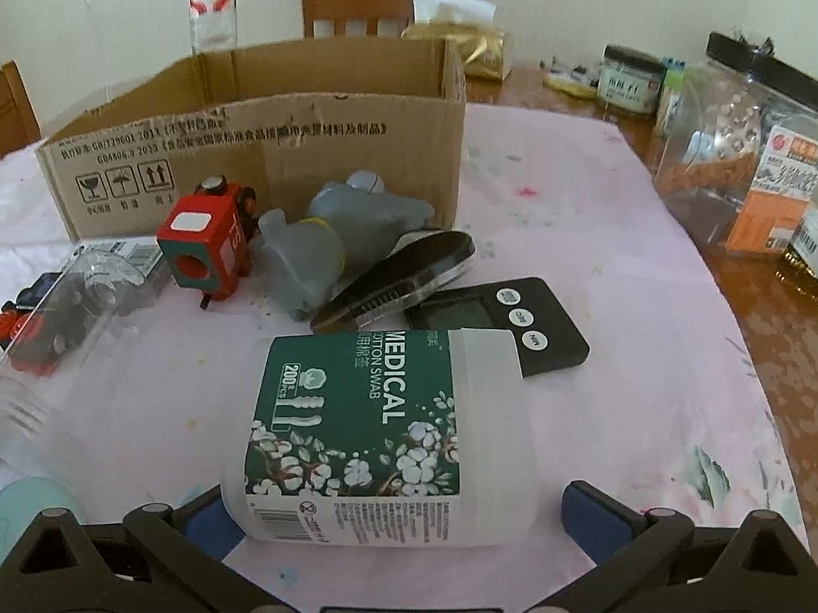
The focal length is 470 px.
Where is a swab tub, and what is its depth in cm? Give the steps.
Position in the image: (384, 439)
Edge pixels: (231, 442), (531, 437)
Apparent size = √((531 − 231)² + (442 − 437)²) = 300 px
Real size ≈ 7.9 cm
Depth = focal length × real size / apparent size = 470 × 7.9 / 300 = 12.4 cm
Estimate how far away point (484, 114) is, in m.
0.382
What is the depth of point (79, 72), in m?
1.041
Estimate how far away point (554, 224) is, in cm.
25.9
